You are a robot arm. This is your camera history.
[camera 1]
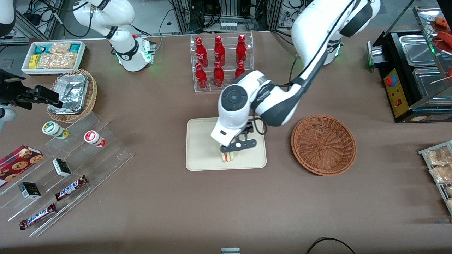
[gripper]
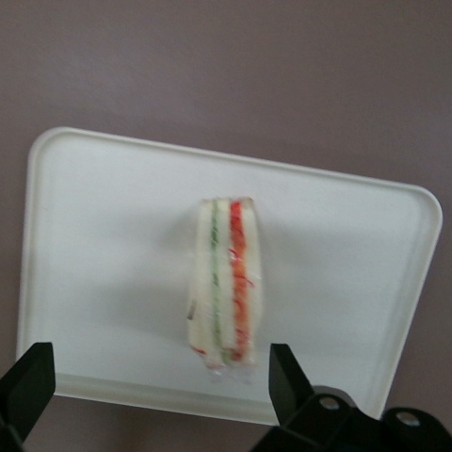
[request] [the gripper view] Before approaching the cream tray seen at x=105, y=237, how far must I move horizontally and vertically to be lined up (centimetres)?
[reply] left: 6.9, up: 1.5
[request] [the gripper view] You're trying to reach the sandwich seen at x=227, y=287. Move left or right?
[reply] right
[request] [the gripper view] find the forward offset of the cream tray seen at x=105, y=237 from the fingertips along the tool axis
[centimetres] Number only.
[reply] 19.1
